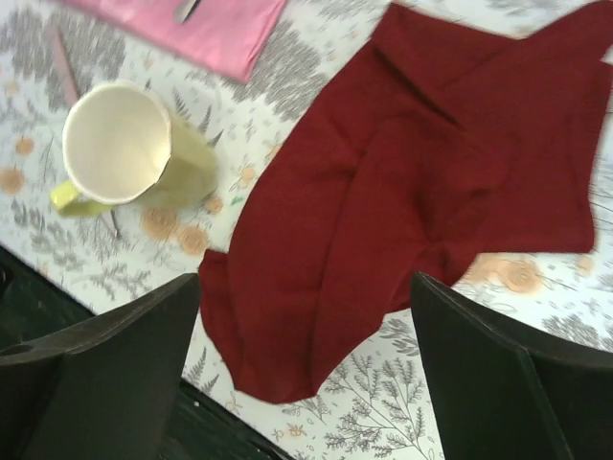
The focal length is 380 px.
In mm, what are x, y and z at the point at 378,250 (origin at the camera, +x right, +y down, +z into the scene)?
(56, 13, 293)

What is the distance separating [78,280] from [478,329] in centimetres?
39.5

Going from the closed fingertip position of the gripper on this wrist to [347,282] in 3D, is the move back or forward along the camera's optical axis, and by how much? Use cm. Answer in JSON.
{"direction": "forward", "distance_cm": 12.3}

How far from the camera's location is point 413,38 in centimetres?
32.9

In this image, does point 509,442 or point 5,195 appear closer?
point 509,442

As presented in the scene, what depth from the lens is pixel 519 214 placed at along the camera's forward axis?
314 mm

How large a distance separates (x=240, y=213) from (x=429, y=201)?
0.156m

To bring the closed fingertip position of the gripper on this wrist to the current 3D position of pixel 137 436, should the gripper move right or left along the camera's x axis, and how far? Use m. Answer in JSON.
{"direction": "left", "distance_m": 0.042}

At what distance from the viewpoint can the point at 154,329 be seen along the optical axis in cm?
10.6

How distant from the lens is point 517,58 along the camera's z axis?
0.316 meters

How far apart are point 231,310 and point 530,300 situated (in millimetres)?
257

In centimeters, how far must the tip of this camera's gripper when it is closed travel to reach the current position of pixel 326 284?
12.4

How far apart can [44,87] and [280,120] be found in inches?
10.19

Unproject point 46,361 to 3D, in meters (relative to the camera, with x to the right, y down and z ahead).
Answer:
(-0.045, 0.022, 0.064)

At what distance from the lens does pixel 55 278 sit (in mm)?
379

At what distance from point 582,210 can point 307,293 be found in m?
0.238

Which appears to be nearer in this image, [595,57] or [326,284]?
[326,284]

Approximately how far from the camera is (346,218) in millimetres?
299

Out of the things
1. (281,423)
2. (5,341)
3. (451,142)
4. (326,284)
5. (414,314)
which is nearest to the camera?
(414,314)

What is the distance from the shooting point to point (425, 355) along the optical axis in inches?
5.07

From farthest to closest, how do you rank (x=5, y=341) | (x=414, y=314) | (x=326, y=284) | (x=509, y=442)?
(x=5, y=341) → (x=326, y=284) → (x=414, y=314) → (x=509, y=442)

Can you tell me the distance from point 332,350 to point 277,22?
0.987 feet

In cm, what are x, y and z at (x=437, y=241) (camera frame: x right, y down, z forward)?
(11.1, 0.6, 31.9)

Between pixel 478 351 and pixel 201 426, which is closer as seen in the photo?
pixel 478 351

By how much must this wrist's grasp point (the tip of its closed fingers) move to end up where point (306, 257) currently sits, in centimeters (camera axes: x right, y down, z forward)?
(0.1, -0.1, 14.3)

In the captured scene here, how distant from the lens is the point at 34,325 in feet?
1.243

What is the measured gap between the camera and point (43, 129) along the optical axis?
15.31 inches
